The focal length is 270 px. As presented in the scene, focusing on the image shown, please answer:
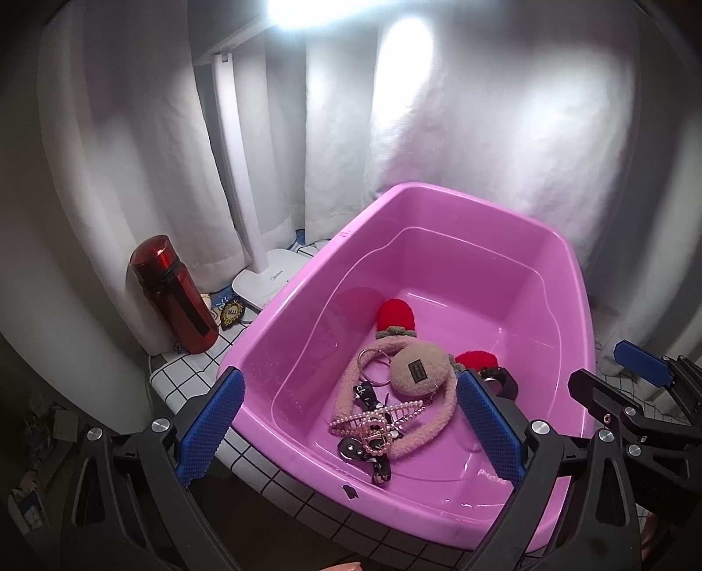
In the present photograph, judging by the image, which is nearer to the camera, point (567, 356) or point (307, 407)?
point (567, 356)

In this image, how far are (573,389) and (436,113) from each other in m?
0.330

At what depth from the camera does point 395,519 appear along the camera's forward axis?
9.8 centimetres

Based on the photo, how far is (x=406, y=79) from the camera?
23.5 centimetres

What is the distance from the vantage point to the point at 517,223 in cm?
30.2

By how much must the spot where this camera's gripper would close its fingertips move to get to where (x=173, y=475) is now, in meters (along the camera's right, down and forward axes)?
(-0.044, 0.010, -0.086)

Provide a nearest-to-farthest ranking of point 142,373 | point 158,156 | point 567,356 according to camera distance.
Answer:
1. point 567,356
2. point 158,156
3. point 142,373

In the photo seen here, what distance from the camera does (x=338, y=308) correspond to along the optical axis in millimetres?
283

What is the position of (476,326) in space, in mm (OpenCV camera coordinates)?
(207, 52, 409)

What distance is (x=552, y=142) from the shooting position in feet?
0.719

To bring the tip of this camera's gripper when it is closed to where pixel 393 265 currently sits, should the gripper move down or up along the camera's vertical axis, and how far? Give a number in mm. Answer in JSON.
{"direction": "up", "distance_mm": 77}

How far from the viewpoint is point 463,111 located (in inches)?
11.26

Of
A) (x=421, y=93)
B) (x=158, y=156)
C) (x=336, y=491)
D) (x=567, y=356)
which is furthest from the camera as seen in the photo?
(x=158, y=156)

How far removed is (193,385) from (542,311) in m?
0.485

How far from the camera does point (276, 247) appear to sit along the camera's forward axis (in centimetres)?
52.9

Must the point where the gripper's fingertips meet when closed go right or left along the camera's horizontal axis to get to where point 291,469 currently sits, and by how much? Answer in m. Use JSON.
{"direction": "left", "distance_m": 0.031}

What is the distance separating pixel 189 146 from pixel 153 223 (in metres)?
0.147

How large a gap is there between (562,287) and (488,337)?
0.573 ft

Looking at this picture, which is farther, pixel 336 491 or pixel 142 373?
pixel 142 373

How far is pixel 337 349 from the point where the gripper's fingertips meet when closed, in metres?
0.180

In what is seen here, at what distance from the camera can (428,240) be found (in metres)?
0.387

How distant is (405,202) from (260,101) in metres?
0.276

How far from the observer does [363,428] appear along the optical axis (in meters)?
0.280

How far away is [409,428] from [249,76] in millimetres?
533

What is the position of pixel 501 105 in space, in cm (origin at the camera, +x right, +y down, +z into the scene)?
(20.9, -26.2, 26.1)

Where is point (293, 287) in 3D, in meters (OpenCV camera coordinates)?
(-0.046, -0.006, 0.211)
